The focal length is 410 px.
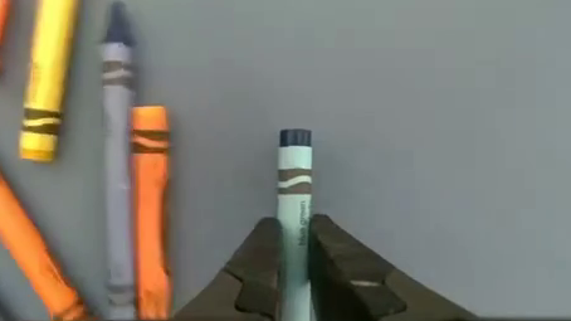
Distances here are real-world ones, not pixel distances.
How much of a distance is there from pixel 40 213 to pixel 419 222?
11.0 centimetres

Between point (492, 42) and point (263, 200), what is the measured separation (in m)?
0.080

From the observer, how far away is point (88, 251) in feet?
0.374

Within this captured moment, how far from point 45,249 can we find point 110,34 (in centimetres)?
6.2

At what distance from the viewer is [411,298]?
0.212ft

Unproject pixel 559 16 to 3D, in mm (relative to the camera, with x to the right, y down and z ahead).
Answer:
(79, -41, 125)

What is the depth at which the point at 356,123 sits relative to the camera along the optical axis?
12.1cm

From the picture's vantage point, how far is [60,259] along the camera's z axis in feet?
0.371

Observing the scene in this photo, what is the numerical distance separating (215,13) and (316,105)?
38mm

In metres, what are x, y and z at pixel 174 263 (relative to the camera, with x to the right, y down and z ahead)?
(-0.033, 0.030, 0.117)

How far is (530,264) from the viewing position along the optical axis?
5.02 inches

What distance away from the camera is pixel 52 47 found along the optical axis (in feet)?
0.345

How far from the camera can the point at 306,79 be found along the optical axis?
0.119 m

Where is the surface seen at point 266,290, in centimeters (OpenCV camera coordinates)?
(-0.3, 2.1, 6.7)

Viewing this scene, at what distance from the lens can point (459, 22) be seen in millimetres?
123

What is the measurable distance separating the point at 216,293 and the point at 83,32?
0.287ft

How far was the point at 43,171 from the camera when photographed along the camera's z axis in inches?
4.41

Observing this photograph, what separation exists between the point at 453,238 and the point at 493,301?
0.077 ft
